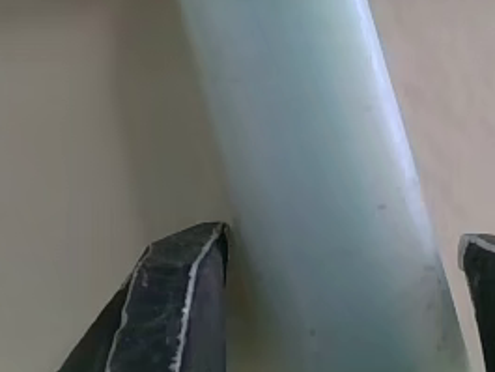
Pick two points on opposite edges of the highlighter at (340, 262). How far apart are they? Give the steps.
Real size ≈ 2.4 cm
Endpoints: (258, 286), (434, 236)
Size in pixels = √((434 − 258)² + (286 − 236)²) = 183 px
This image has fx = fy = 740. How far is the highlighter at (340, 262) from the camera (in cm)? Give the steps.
Distance = focal length × real size / size in pixels = 740 × 2.4 / 183 = 9.7 cm
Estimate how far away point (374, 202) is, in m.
0.09
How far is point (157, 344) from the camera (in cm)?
6.8
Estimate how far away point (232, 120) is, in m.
0.10
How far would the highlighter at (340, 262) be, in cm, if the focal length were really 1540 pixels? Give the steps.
Distance = focal length × real size / size in pixels = 1540 × 2.4 / 183 = 20.2 cm
